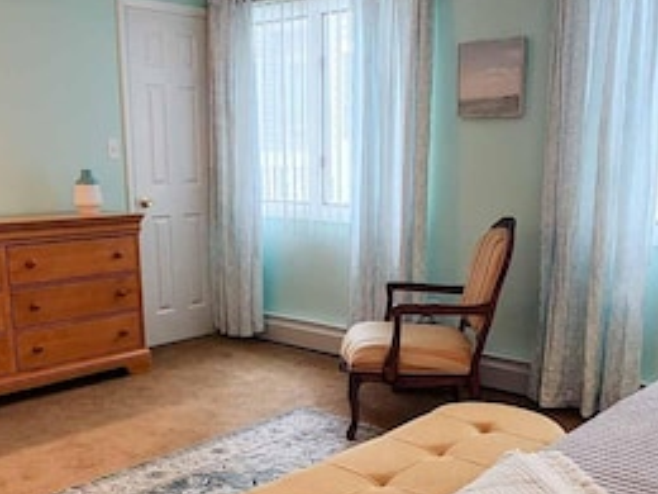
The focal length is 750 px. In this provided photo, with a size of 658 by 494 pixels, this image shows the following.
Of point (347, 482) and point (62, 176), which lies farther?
point (62, 176)

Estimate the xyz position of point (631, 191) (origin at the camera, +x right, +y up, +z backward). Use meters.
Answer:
(1.35, 0.23, -3.35)

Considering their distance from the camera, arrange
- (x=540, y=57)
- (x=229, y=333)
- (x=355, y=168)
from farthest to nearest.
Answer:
1. (x=229, y=333)
2. (x=355, y=168)
3. (x=540, y=57)

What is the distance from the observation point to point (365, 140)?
170 inches

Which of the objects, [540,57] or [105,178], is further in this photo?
[105,178]

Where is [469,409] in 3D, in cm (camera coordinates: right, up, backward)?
(45, -52, -233)

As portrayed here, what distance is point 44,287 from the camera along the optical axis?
3.85 m

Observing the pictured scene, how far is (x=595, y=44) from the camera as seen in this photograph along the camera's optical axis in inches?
135

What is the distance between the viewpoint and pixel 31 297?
3.80 meters

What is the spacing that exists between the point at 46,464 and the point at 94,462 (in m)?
0.19

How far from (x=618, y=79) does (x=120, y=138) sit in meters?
2.92

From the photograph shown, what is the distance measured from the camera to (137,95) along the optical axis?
4.83 metres

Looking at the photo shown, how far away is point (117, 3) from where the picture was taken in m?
4.68

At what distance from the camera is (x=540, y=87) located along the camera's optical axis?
3.71m

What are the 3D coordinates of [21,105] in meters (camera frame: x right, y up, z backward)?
(-1.72, 0.77, -4.28)

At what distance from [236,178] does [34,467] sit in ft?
8.21

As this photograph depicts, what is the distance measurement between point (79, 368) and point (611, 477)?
329cm

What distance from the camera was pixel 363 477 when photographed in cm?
184

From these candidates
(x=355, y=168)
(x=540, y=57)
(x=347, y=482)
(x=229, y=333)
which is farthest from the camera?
(x=229, y=333)

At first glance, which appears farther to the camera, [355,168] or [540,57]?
[355,168]

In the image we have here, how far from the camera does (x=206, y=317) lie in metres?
5.30

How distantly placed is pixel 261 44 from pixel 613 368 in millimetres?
2958

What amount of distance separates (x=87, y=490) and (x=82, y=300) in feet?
4.89
